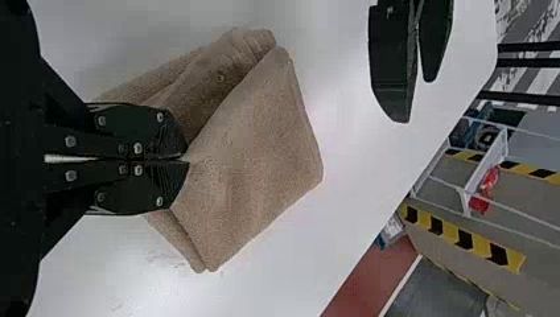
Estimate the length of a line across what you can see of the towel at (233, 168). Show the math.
True size ≈ 20.2 cm
Endpoints: (178, 58), (263, 228)
Size in pixels = sqrt((263 - 178)^2 + (228 - 58)^2) = 190 px
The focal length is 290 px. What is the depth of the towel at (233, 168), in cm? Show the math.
Depth = focal length * true size / size in pixels = 290 * 20.2 / 190 = 30.8 cm
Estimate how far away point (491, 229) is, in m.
1.765
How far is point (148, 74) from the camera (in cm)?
25.7
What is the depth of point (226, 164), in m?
0.280
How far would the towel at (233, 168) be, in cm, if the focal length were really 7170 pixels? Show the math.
Depth = focal length * true size / size in pixels = 7170 * 20.2 / 190 = 762.3 cm
